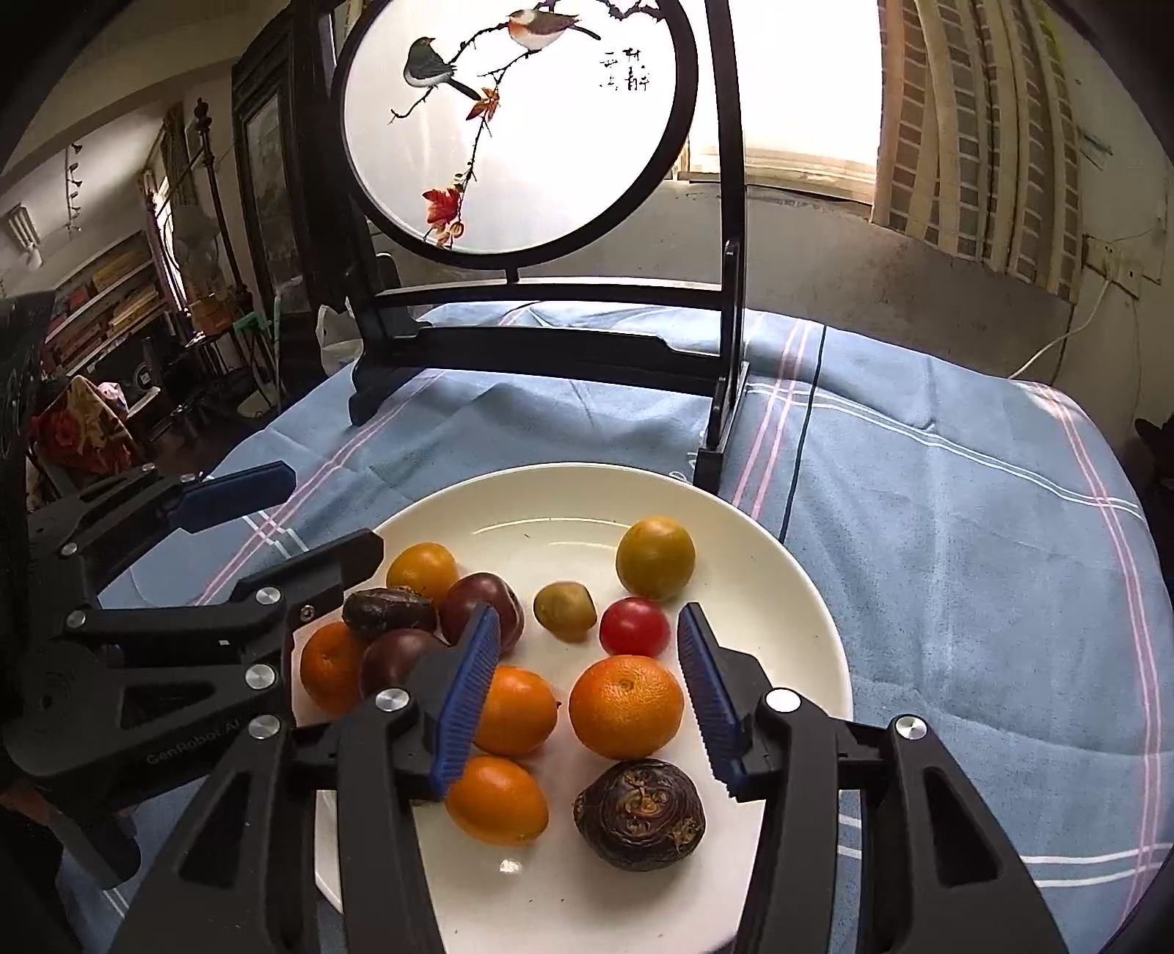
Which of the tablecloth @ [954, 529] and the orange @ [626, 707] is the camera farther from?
tablecloth
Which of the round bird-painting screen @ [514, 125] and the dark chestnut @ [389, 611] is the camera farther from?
round bird-painting screen
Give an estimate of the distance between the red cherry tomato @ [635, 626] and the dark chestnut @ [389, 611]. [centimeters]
10.1
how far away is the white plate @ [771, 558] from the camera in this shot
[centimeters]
19.6
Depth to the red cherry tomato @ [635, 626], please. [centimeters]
17.9
